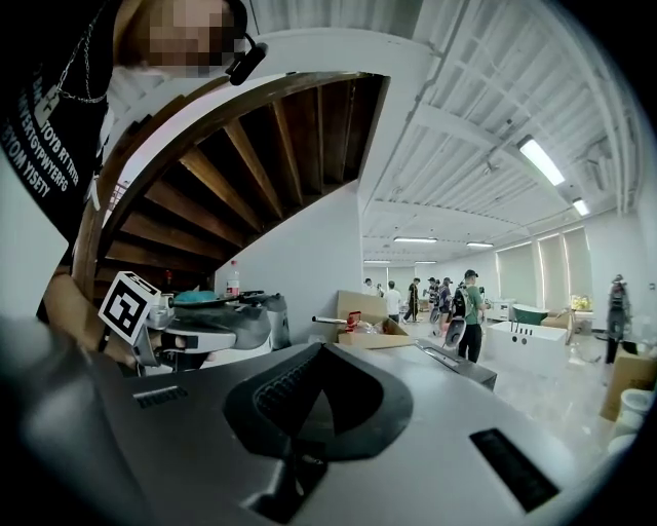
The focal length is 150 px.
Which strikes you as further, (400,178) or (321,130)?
(400,178)

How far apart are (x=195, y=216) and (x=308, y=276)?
1210 mm

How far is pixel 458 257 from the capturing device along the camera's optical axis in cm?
432.6

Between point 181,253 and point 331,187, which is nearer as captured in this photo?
point 181,253

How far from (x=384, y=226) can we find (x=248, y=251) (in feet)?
9.943

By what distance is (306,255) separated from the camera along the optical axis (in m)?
1.730

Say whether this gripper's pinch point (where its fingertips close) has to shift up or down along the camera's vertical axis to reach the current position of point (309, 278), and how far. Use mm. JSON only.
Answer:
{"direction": "down", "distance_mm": 103}

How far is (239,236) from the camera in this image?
1563 mm

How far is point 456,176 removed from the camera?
5.201ft

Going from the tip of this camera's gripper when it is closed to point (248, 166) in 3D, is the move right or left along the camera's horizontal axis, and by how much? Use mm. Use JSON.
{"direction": "left", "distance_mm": 486}

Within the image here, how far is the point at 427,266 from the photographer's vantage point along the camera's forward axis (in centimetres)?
493.1

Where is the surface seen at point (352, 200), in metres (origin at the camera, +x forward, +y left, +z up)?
(1.862, -0.348, 0.812)

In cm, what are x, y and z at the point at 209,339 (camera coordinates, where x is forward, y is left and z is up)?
(17.6, 16.1, -10.5)

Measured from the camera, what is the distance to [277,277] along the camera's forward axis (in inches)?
66.22

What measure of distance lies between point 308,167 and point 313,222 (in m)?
0.621

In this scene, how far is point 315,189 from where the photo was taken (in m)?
1.628

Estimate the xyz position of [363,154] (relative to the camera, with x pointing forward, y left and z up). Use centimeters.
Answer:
(138.8, -40.4, 114.8)

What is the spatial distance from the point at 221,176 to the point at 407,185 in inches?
90.66

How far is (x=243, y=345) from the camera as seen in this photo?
1.446 feet

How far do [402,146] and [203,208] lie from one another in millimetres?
1734

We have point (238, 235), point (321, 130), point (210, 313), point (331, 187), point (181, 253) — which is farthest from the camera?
point (331, 187)

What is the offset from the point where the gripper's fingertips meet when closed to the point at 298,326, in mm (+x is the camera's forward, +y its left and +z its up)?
(1547, 293, -631)

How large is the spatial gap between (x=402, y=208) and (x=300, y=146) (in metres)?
2.140

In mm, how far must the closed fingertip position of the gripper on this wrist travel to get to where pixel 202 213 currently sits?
1360

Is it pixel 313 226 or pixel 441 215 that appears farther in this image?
pixel 441 215

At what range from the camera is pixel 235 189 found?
105.8 centimetres

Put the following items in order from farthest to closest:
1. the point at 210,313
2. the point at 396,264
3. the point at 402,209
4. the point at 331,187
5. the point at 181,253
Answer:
the point at 396,264 > the point at 402,209 > the point at 331,187 > the point at 181,253 > the point at 210,313
